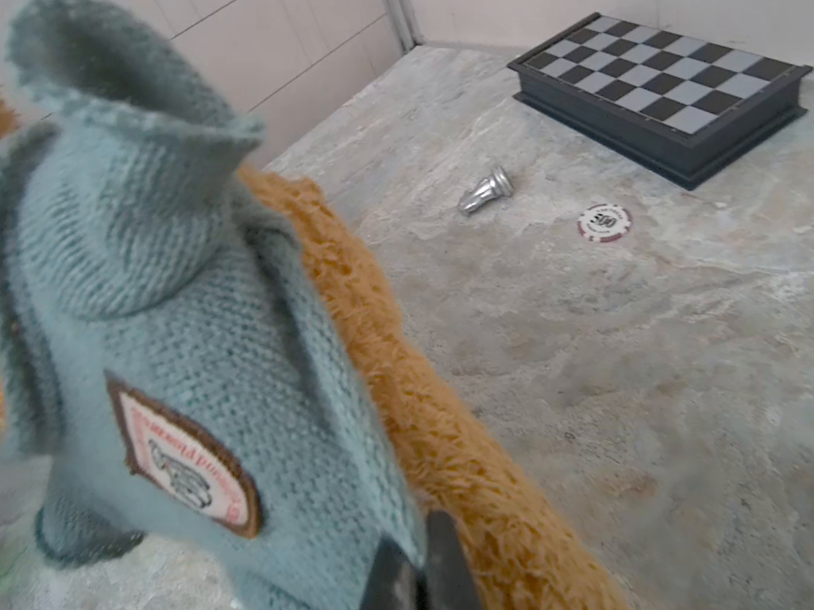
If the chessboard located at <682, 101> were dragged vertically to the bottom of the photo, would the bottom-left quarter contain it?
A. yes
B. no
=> B.
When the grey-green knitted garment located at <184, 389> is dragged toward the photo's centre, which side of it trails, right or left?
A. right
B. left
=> B.
